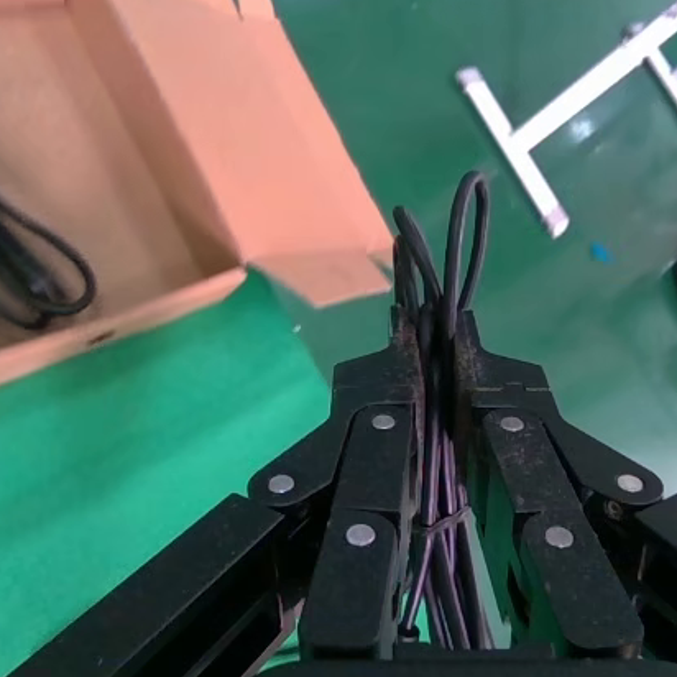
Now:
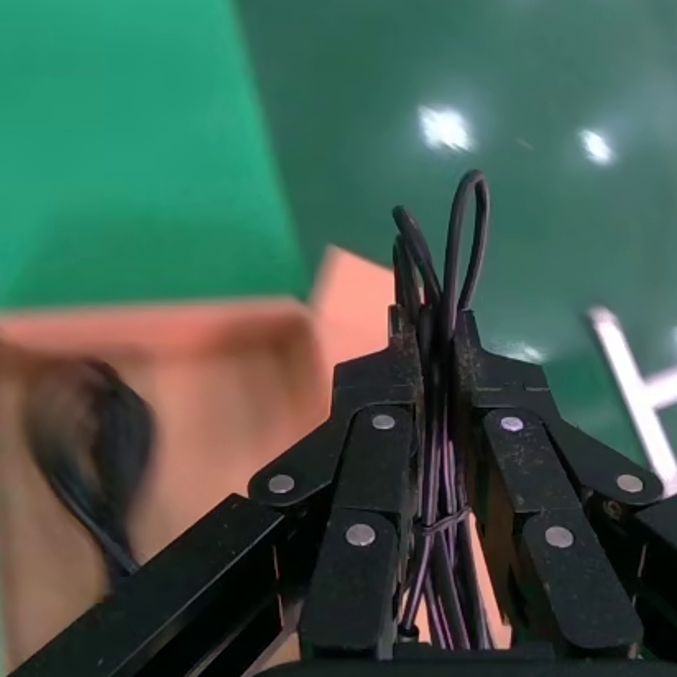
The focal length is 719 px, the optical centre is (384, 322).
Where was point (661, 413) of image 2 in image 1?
[534, 154]
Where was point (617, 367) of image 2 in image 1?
[489, 122]
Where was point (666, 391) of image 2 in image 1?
[536, 133]
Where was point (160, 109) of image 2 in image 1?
out of view
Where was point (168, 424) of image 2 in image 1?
out of view
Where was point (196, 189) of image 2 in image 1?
out of view
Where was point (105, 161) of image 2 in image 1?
out of view
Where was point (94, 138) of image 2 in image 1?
out of view
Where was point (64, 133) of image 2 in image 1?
out of view
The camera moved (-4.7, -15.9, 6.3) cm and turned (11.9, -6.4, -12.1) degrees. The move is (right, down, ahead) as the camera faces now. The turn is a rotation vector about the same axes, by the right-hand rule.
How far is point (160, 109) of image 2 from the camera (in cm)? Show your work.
Match in image 1: out of view, so can't triangulate
Estimated depth ≈ 51.0 cm
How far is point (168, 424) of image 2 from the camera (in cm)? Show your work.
Match in image 1: out of view, so can't triangulate
Estimated depth ≈ 42.0 cm
